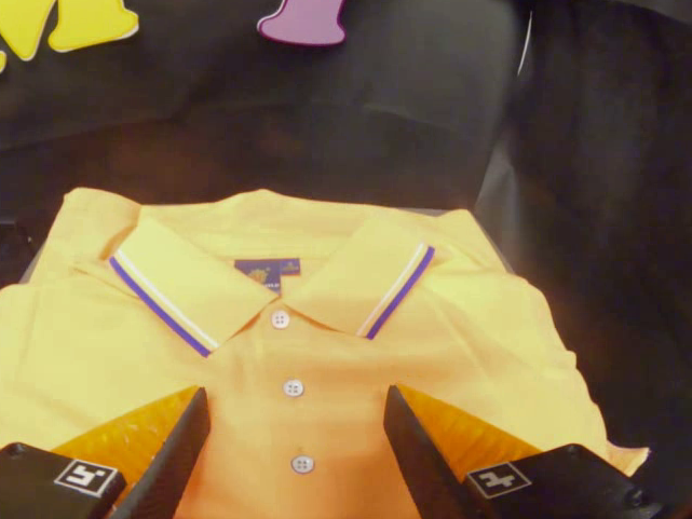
I need to know which of the collar seen at [187, 290] and the surface at [38, 93] is farther from the camera. Answer: the surface at [38, 93]
From where the camera stands, is the small dark label seen at [267, 271] or the folded yellow polo shirt seen at [90, 350] closer? Answer: the folded yellow polo shirt
Give me the range from the camera to the surface at [575, 271]. No need to be exact. Answer: 431 millimeters
What's the range from the camera to the surface at [103, 281]? No need to be exact. Answer: 153 millimeters
What is the depth value of the surface at [7, 271]? No need to be exact. Answer: 228 millimeters
please estimate depth for the surface at [437, 276]
No need to be exact. Answer: 190 millimeters
How far does the camera sit from the surface at [390, 245]? No need to be exact. Answer: 177 millimeters
Depth reading at the surface at [224, 38]? No need to be exact. Answer: 398 millimeters
